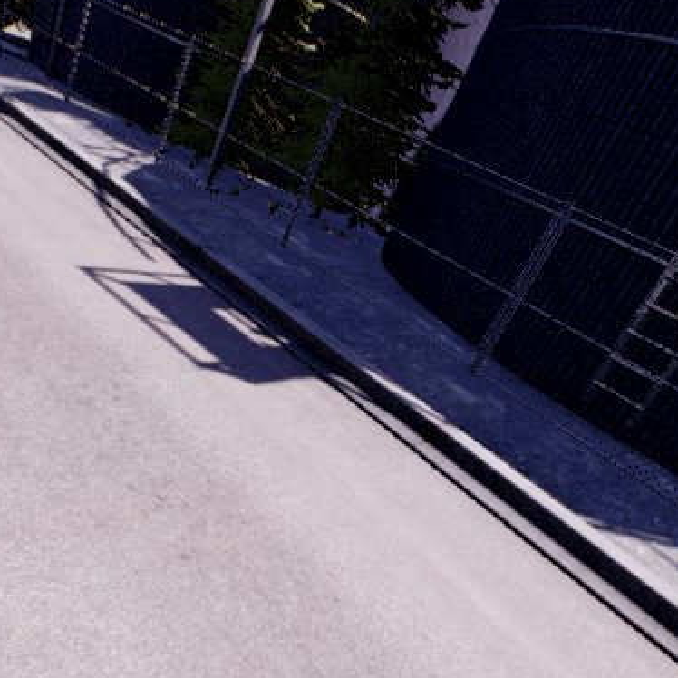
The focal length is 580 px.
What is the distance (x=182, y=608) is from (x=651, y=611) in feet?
15.2

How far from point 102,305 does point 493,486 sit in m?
4.89

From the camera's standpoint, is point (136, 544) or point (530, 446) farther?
point (530, 446)

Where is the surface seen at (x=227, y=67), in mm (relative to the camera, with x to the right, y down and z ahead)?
(-3290, -7800, 17754)

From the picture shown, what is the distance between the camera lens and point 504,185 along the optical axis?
12.4 metres

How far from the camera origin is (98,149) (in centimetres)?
1531

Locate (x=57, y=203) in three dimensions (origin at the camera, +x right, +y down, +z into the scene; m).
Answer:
(-4.46, -2.07, 9.30)

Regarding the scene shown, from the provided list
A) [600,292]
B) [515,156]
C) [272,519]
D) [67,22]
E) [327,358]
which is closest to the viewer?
[272,519]

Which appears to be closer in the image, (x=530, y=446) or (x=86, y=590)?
(x=86, y=590)

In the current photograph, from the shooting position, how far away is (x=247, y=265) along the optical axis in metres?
11.0

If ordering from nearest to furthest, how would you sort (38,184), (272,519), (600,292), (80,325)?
(272,519), (80,325), (38,184), (600,292)

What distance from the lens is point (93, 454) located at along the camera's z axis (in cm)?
420

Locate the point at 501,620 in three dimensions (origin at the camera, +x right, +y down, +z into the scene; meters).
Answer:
(1.29, 2.26, 4.45)

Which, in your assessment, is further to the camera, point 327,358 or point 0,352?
point 327,358

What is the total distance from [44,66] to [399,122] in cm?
1478

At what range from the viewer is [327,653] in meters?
3.42

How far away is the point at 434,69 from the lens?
18.0 m

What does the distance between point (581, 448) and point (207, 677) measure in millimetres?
7580

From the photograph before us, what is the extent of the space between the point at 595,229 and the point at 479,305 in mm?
2621

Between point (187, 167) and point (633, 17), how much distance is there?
11.5m

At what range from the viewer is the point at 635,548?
277 inches

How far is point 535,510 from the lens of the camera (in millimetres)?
6145

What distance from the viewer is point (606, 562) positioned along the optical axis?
5702mm
